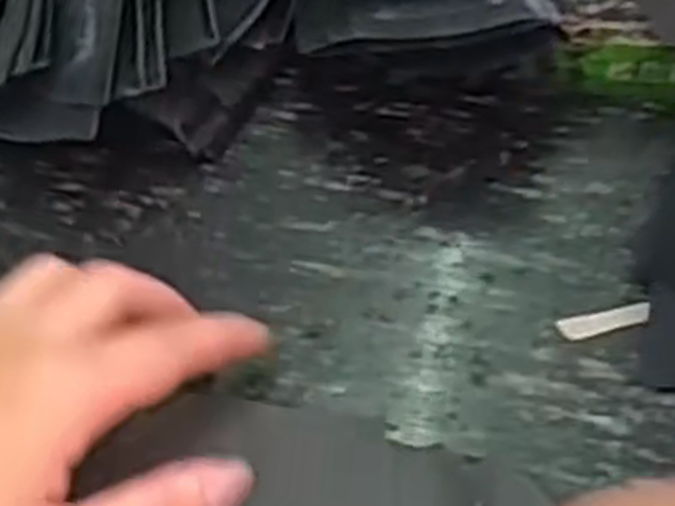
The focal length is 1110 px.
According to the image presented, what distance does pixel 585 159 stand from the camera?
389mm

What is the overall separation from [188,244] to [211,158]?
0.124ft

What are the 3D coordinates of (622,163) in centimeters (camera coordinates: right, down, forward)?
(9.9, -3.1, 38.6)

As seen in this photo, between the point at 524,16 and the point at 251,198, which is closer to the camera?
the point at 524,16

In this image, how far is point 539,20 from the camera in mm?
352

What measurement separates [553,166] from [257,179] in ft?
0.343

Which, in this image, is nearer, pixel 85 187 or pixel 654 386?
pixel 654 386

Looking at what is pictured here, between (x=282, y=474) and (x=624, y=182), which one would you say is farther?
(x=624, y=182)

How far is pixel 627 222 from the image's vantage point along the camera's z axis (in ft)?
1.221

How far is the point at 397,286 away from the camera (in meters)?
0.366

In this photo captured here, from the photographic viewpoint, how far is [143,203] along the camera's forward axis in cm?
39.1

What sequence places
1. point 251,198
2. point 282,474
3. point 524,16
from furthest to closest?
point 251,198 → point 524,16 → point 282,474

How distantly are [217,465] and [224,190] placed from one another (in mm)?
125

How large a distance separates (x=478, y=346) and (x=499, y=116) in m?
0.095

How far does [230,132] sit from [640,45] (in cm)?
15.0

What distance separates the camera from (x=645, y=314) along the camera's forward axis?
0.350 meters

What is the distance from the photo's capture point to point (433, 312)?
1.184ft

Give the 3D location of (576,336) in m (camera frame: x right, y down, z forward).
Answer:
(0.075, 0.026, 0.352)

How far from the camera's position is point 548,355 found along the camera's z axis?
0.349 metres

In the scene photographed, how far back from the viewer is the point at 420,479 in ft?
1.018

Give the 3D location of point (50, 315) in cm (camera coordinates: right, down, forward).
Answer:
(-7.6, 1.7, 29.5)

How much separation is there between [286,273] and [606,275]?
104 mm

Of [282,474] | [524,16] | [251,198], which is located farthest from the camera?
[251,198]
